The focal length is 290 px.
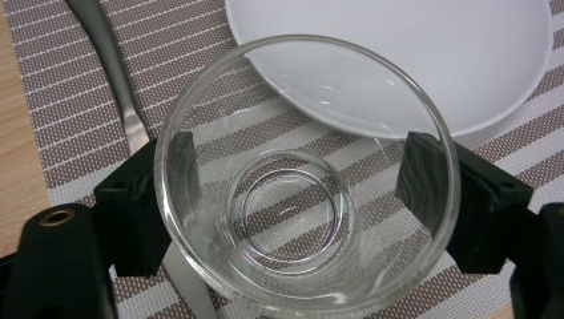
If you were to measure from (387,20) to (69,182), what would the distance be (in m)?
0.21

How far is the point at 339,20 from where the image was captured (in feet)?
0.60

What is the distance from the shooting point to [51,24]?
0.18 meters

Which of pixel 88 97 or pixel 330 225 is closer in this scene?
pixel 330 225

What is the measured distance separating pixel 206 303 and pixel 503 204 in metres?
0.12

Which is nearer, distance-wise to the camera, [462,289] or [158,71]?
[462,289]

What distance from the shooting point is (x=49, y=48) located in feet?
0.58

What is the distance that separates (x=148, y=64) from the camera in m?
0.17

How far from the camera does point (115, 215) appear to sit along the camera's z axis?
0.07 metres

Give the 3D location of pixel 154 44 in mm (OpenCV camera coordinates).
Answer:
(-80, -72, 180)

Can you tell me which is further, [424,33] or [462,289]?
[424,33]

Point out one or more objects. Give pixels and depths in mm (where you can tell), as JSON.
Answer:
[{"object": "white plate", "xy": [427, 55], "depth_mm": 176}, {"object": "clear glass", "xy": [306, 180]}, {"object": "striped placemat", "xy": [59, 80], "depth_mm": 171}]

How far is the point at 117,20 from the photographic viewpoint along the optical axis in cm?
18.5

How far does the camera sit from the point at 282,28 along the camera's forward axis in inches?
6.96

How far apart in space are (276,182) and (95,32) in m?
0.15

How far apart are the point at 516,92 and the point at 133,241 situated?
196mm

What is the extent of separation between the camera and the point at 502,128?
0.17 meters

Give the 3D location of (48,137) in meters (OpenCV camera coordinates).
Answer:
(-0.130, -0.012, 0.159)
